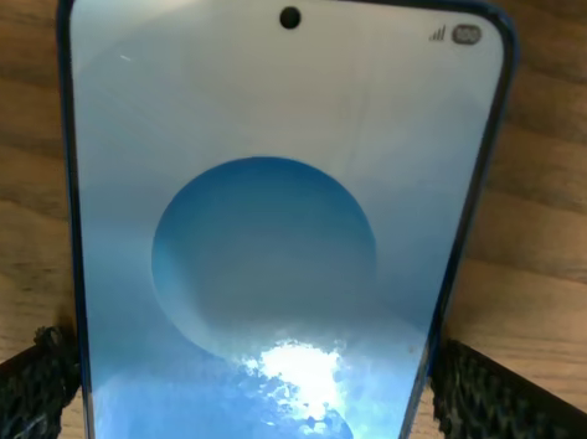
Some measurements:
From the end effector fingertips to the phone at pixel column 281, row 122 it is 2in.
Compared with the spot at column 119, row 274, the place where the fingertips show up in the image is lower.
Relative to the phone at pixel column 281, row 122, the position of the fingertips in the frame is lower.
